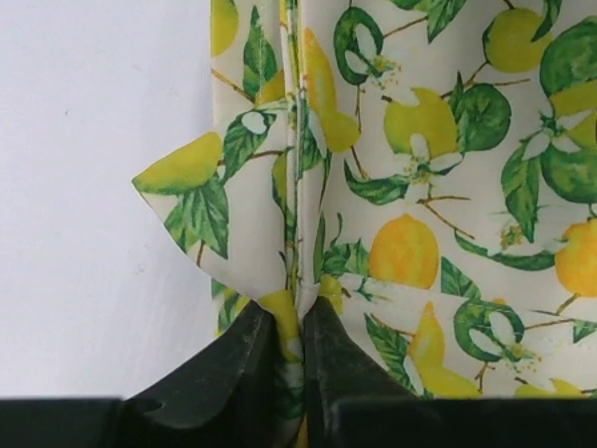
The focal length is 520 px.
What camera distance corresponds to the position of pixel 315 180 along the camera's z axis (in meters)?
0.144

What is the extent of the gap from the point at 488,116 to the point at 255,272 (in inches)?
3.18

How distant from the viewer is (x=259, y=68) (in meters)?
0.156

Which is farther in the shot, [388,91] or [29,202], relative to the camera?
[29,202]

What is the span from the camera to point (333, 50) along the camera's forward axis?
15.0 cm

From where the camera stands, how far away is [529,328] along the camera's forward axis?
0.462 ft

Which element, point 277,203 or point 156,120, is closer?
point 277,203

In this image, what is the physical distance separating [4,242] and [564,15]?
0.689 ft

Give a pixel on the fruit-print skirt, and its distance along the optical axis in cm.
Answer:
(483, 188), 14.5 cm

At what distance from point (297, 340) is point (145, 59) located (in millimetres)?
122

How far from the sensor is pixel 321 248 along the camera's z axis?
149 mm

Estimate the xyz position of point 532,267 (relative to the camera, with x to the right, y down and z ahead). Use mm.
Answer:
(67, 12, 141)

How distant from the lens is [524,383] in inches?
5.54

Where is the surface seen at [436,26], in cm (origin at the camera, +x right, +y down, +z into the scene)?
(4.0, -5.7, 14.7)

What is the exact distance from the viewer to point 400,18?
0.148m

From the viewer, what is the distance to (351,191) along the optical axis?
15.1cm

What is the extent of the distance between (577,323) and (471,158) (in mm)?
56
